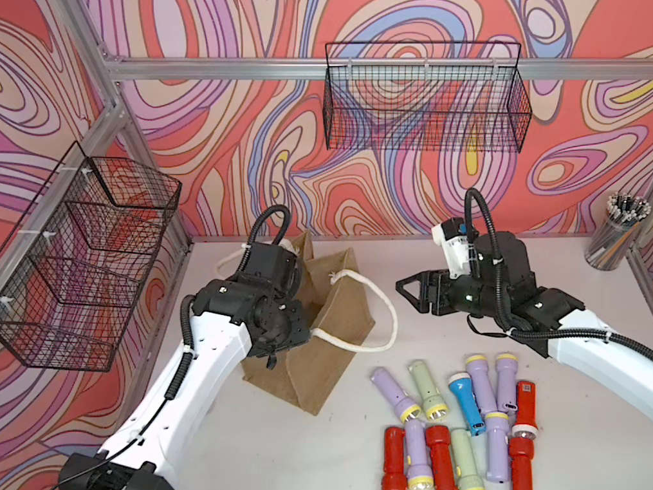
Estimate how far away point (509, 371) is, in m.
0.951
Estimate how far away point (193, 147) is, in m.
1.049
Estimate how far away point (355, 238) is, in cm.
126.2
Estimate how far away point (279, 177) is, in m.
1.124
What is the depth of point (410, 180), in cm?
114.3
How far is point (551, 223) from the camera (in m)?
1.235
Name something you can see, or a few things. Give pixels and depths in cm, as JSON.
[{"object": "silver metal pen cup", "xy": [605, 250], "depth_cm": 112.1}]
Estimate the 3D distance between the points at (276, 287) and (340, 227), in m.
0.626
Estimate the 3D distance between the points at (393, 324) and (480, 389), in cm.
23.6
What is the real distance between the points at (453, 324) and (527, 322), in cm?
15.4
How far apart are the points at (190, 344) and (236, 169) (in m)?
0.709
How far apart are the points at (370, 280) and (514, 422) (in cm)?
38.0
